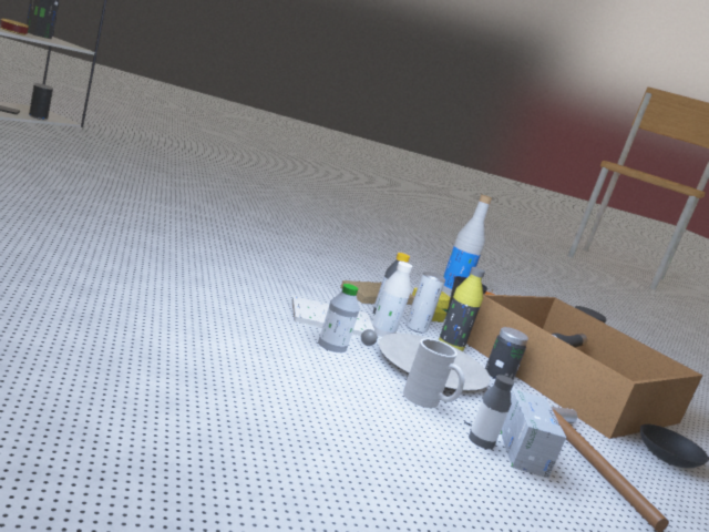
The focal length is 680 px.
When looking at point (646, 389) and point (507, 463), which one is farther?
point (646, 389)

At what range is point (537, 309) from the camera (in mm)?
1693

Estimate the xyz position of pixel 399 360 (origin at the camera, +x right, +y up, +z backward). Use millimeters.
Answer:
(88, -185, -1322)

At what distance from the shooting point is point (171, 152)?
2.697 m

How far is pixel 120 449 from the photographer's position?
0.817m

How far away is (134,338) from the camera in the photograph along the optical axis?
43.29 inches

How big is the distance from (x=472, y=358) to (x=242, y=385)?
1.834 ft

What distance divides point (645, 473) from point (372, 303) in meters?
0.699

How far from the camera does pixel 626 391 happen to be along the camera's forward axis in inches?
49.64

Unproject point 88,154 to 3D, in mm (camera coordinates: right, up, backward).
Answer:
(-880, 368, -2235)

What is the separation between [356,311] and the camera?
4.178ft

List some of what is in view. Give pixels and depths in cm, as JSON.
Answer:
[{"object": "bowl", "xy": [672, 446], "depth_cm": 131.4}, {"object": "can", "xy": [425, 302], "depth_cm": 150.9}, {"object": "bottle", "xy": [492, 413], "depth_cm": 108.0}]

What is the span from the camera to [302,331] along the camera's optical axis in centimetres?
133.7

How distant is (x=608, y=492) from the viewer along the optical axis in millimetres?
1079

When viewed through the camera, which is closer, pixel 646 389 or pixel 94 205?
pixel 646 389

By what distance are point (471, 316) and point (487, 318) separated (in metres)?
0.071

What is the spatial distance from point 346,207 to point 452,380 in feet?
4.774

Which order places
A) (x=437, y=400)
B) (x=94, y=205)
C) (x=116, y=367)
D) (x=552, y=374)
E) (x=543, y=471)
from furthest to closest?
(x=94, y=205)
(x=552, y=374)
(x=437, y=400)
(x=543, y=471)
(x=116, y=367)
